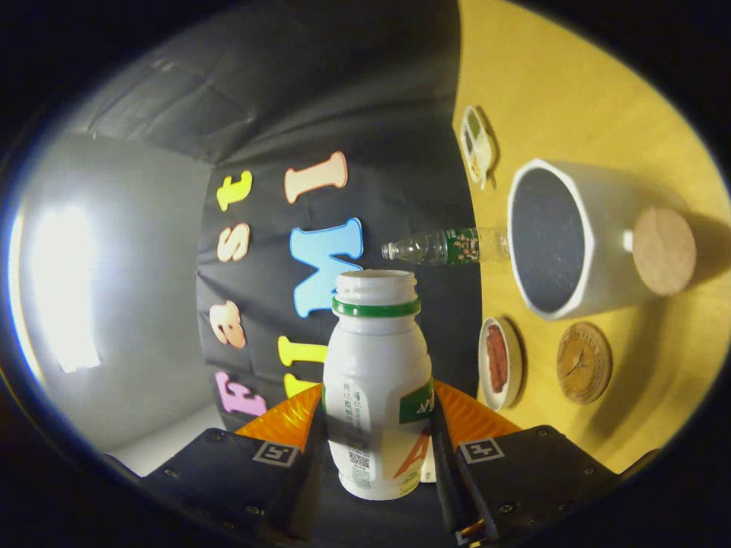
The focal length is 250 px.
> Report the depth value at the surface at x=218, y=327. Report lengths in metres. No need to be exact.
That's 1.04m.
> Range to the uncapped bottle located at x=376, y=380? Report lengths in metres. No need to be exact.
The depth is 0.09m.
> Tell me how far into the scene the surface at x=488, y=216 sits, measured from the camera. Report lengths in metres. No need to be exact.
Around 0.48m.
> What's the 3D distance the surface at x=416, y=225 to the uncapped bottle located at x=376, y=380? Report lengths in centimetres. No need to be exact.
roughly 70cm
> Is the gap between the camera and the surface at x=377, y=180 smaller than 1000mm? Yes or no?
yes
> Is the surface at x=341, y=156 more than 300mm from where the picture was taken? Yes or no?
yes
